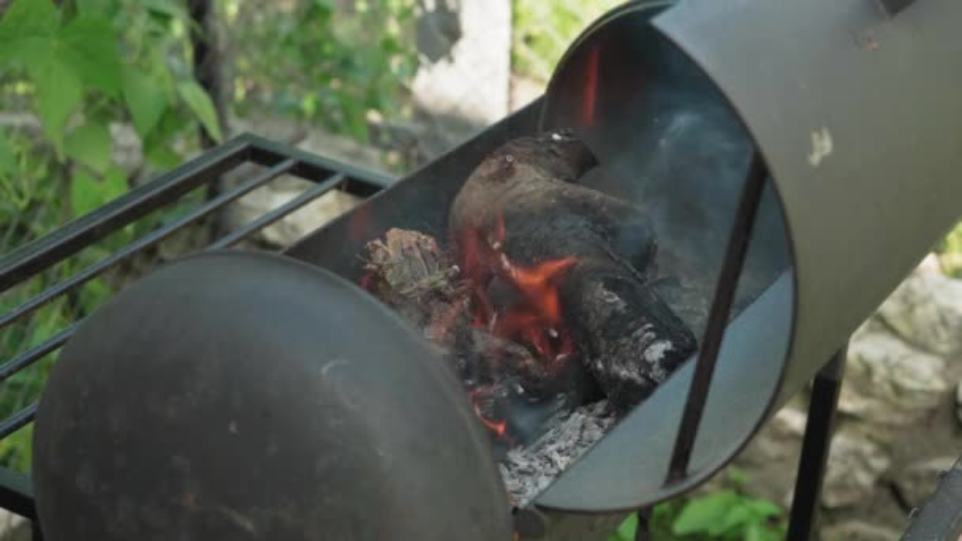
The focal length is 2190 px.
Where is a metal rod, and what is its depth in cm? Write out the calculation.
Location: (717, 318)
Opposite edges: (673, 480), (761, 157)
Span in the image = √((761 - 673)² + (480 - 157)²) = 335 px
Real span ≈ 28.5 cm
Distance from the camera = focal length · real span / span in the image = 2190 · 28.5 / 335 = 186.3 cm
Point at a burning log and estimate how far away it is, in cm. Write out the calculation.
Location: (567, 266)
Opposite edges: (488, 158), (659, 383)
Span in the image = √((659 - 488)² + (383 - 158)²) = 283 px
Real span ≈ 29.4 cm
Distance from the camera = focal length · real span / span in the image = 2190 · 29.4 / 283 = 227.5 cm
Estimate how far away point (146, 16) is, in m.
2.909
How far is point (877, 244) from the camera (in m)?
1.892
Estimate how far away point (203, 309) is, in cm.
182.0
